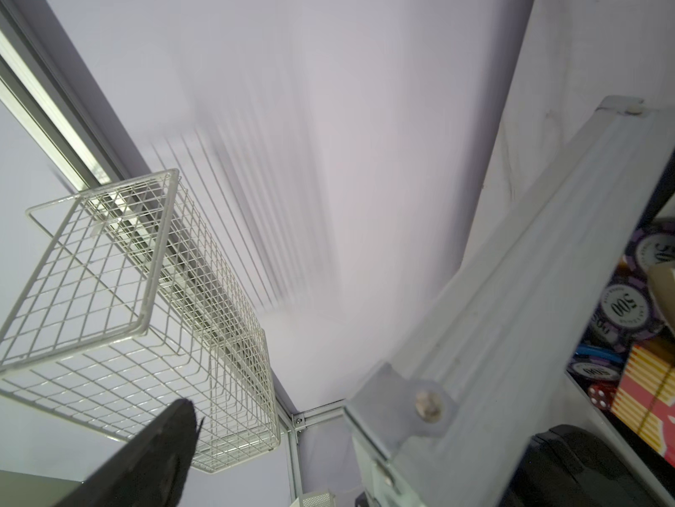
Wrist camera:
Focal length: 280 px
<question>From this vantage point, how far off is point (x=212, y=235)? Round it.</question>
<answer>33 cm</answer>
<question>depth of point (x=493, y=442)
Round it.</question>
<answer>6 cm</answer>
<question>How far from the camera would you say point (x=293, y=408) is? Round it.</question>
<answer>74 cm</answer>
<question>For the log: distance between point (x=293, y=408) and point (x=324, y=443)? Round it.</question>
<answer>12 cm</answer>
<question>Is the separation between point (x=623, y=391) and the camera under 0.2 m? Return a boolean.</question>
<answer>False</answer>
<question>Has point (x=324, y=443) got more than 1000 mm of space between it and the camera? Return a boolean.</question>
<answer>False</answer>
